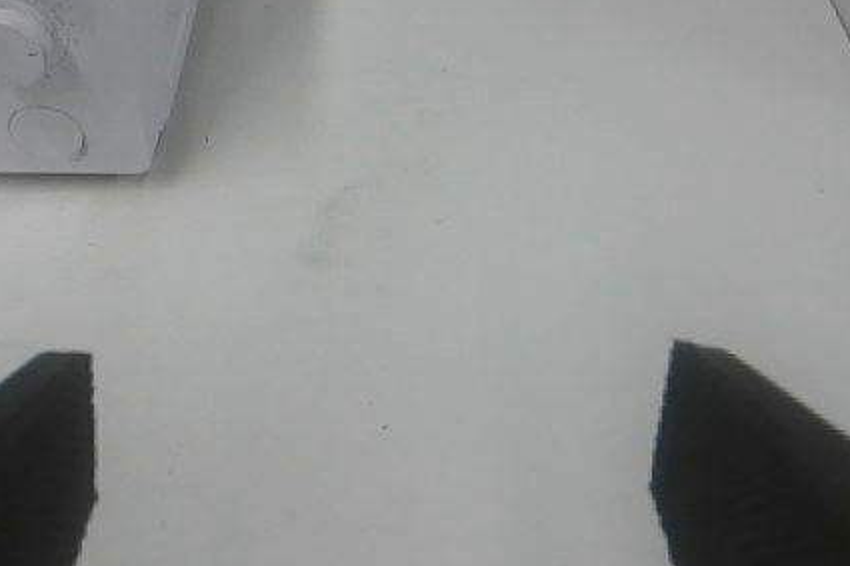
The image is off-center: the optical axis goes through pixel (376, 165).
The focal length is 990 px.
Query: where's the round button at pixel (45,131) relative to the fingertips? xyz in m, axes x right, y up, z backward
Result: (-0.161, 0.046, -0.364)
